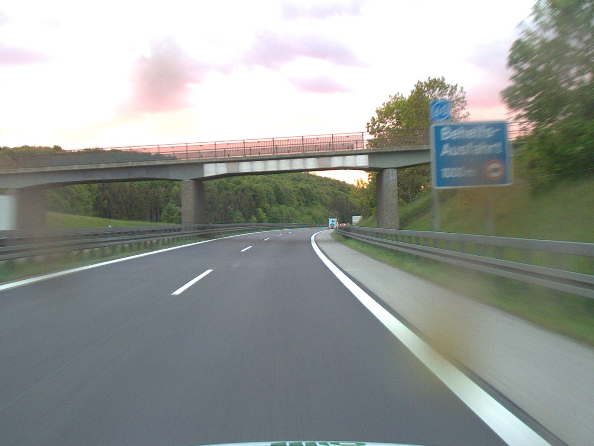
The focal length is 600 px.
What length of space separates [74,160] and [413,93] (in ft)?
117

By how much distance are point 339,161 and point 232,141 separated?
8290 mm

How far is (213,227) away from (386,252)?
29488 millimetres

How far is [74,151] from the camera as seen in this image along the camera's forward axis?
47.0m

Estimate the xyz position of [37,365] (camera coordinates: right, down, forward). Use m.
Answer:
(-2.75, 1.44, 6.30)

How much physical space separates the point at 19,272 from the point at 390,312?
34.6 ft

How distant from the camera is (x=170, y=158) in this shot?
152ft

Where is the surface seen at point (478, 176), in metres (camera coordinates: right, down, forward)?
(5.81, -1.41, 19.29)

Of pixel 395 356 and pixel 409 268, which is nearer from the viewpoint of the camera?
pixel 395 356

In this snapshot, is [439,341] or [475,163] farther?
[475,163]

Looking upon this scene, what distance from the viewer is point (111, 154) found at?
4678cm

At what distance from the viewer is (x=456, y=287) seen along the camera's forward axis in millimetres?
13749

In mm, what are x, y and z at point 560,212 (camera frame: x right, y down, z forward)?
(8865, -329, 20337)

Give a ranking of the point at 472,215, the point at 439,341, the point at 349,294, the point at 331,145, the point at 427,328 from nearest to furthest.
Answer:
the point at 439,341 < the point at 427,328 < the point at 349,294 < the point at 472,215 < the point at 331,145

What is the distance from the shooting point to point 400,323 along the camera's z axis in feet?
30.4

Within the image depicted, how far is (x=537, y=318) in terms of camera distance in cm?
945

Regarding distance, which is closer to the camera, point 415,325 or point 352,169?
point 415,325

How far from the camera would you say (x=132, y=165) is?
152 feet

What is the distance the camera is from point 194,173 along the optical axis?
4636 cm

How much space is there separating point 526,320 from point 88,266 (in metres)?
14.1

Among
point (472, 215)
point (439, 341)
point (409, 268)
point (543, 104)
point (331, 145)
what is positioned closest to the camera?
point (439, 341)

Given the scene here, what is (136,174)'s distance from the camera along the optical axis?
46768 millimetres

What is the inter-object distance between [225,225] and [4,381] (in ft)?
179
